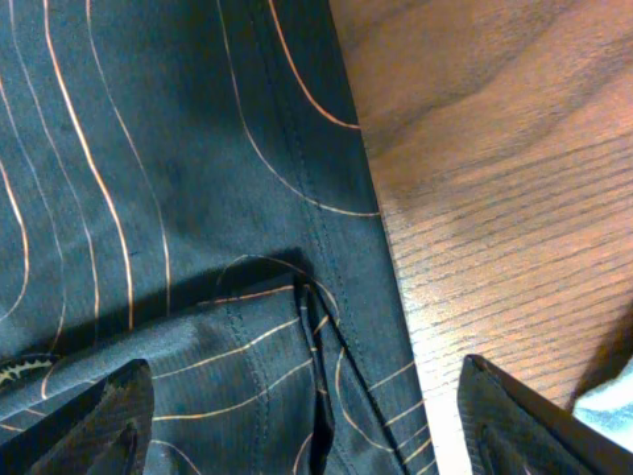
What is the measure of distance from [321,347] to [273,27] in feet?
0.30

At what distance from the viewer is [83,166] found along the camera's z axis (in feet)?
0.38

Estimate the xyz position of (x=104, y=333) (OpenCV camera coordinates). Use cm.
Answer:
(-6.7, 3.0, 13.2)

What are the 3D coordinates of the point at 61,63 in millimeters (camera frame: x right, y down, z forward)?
(-65, -44, 106)

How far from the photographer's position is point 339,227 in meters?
0.12

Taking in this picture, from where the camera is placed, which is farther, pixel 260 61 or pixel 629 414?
pixel 629 414

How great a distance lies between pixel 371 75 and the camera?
0.11 m

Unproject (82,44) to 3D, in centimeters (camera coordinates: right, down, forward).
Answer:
(-5.9, -4.9, 10.5)

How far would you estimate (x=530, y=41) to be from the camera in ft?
0.35

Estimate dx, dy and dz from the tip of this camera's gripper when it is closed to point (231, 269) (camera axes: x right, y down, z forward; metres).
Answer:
(-0.022, -0.025, 0.031)

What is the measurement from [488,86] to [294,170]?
55 millimetres

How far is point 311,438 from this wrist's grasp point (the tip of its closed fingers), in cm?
6.0

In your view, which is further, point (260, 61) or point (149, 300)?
point (149, 300)

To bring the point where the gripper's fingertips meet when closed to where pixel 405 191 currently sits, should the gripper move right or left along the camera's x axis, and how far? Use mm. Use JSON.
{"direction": "right", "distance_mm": 28}

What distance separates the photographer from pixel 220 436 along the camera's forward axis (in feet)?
0.47

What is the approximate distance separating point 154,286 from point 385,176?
7.5 cm

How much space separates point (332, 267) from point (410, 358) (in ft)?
0.13

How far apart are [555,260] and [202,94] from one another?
110mm

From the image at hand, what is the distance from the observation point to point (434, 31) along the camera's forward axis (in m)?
0.11

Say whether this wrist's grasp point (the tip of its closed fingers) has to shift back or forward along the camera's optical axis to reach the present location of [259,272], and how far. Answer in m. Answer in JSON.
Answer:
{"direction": "forward", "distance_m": 0.032}

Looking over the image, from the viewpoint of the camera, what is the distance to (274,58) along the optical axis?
0.352 ft

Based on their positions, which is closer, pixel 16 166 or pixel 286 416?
pixel 16 166

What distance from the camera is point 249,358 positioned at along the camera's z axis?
132 millimetres

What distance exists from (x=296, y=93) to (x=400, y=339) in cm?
8.0

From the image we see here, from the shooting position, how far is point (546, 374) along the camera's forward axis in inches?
5.53
